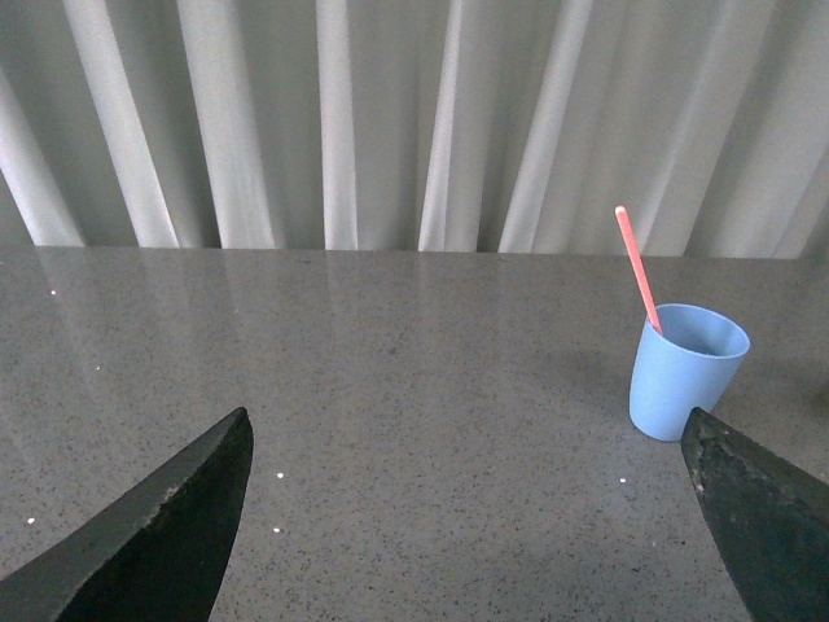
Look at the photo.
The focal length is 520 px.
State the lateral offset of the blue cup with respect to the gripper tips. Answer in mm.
198mm to the right

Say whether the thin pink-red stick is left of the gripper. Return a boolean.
false

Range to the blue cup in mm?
389mm

